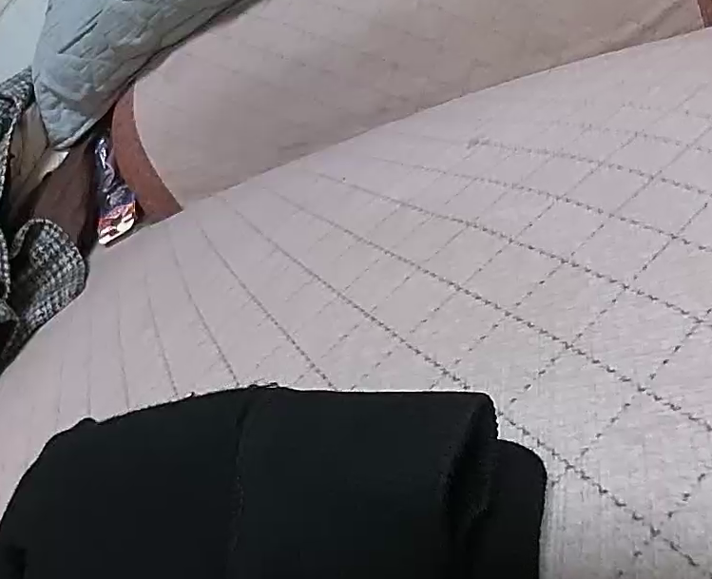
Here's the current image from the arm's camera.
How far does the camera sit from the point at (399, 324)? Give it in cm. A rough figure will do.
~25cm

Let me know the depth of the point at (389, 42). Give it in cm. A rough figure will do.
~53cm

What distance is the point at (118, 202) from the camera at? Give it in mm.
~769mm

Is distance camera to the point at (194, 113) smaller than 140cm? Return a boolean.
true

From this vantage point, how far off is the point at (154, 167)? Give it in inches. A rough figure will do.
~28in

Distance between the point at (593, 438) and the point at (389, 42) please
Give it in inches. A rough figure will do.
~18in

